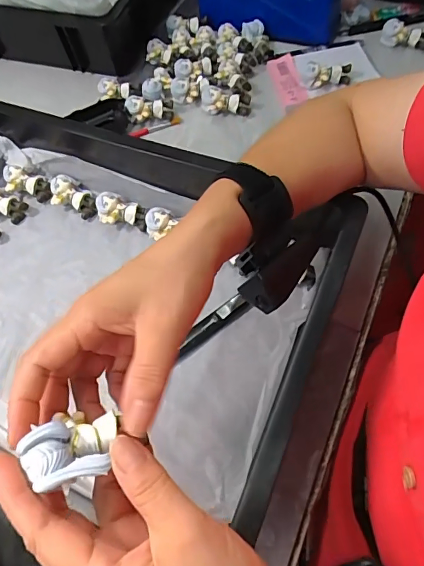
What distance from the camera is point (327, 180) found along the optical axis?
0.331 meters

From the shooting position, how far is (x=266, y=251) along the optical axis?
29.9 centimetres

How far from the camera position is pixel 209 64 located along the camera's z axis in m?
0.551

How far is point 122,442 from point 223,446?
159 mm

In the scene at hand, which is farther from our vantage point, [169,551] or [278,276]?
[278,276]

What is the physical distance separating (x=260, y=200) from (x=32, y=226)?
0.311m

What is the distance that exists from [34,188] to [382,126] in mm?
379

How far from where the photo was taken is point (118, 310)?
0.230 meters

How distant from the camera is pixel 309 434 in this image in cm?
35.7

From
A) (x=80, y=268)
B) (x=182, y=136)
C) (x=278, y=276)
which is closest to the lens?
(x=278, y=276)

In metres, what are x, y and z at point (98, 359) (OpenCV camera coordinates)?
(-0.070, 0.047, 0.265)

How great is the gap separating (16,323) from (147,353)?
0.863 feet

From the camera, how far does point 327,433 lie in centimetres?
36.1

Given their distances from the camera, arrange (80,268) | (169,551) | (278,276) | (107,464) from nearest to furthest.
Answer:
(169,551)
(107,464)
(278,276)
(80,268)

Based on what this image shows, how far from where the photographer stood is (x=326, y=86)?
20.07 inches

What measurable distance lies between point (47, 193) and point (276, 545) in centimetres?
41.8

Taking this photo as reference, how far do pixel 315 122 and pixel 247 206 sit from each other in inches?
3.99

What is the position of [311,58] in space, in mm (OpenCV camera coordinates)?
(125, -283, 524)

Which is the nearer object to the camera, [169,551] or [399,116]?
[169,551]

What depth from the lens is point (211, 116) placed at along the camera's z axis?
0.540 metres

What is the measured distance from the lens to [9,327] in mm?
426

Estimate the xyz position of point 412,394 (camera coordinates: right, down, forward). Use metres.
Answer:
(0.119, 0.065, 0.253)

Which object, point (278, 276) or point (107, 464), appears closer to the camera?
point (107, 464)
